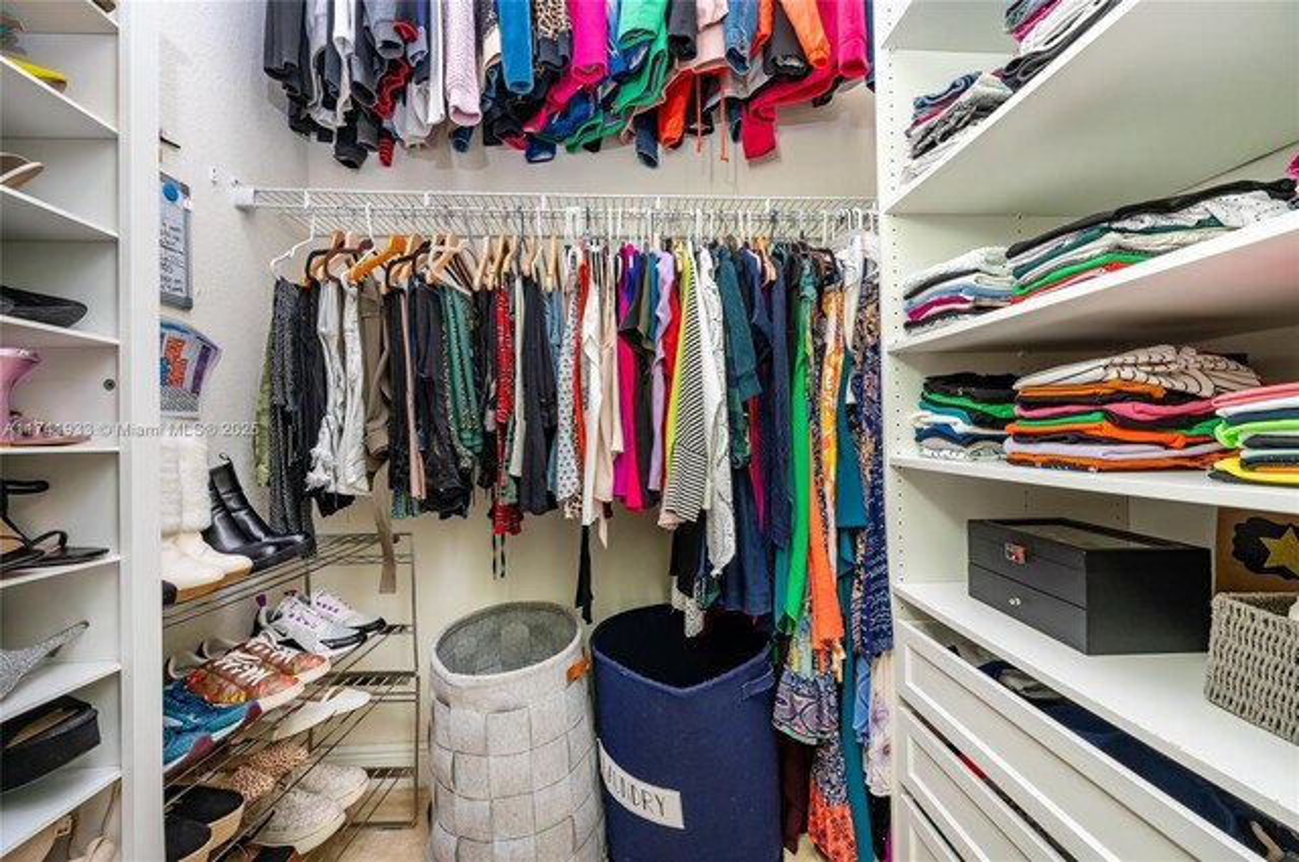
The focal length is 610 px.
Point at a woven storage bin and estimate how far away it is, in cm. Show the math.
Pixel: (1255, 660)
Opposite edges: (1243, 593), (1269, 731)
Size in the image = sqrt((1269 - 1243)^2 + (731 - 593)^2) = 140 px
True size ≈ 16.6 cm
Depth = focal length * true size / size in the image = 610 * 16.6 / 140 = 72.3 cm
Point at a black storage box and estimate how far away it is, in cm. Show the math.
Pixel: (1095, 585)
Opposite edges: (971, 556), (1208, 611)
Size in the image = sqrt((1208 - 971)^2 + (611 - 556)^2) = 243 px
True size ≈ 35.6 cm
Depth = focal length * true size / size in the image = 610 * 35.6 / 243 = 89.4 cm
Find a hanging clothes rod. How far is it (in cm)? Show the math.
Pixel: (559, 209)
Opposite edges: (236, 203), (869, 216)
Size in the image = sqrt((869 - 236)^2 + (216 - 203)^2) = 633 px
True size ≈ 156.1 cm
Depth = focal length * true size / size in the image = 610 * 156.1 / 633 = 150.4 cm
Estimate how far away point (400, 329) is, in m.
1.24
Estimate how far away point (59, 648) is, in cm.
88.2
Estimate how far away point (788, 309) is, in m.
1.25
